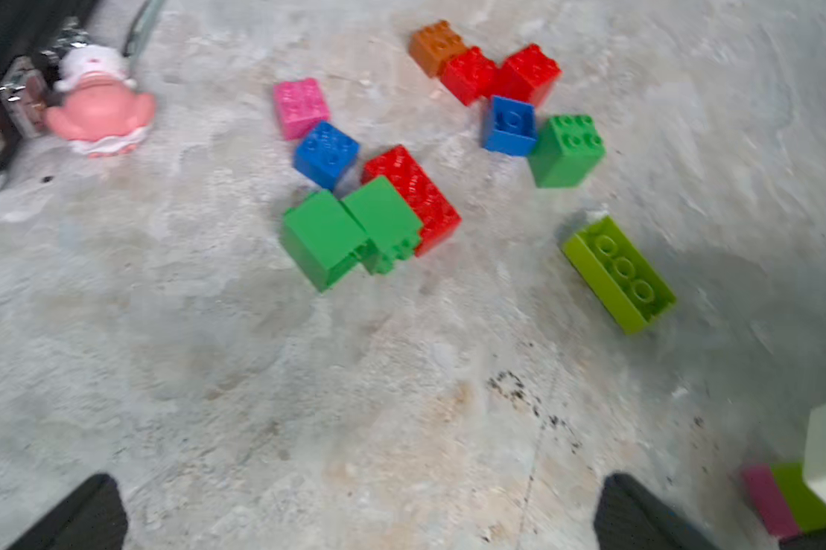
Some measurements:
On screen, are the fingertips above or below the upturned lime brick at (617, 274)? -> below
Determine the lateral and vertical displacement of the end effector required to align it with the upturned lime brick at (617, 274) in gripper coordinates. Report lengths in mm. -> right by 159 and down by 89
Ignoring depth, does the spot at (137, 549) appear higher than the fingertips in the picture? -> no
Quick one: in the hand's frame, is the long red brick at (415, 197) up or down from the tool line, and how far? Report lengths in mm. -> down by 49
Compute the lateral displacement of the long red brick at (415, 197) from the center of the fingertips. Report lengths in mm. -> right by 35
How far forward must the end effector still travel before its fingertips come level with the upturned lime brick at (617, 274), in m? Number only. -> 0.196
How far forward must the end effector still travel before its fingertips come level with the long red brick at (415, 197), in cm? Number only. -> 21.7
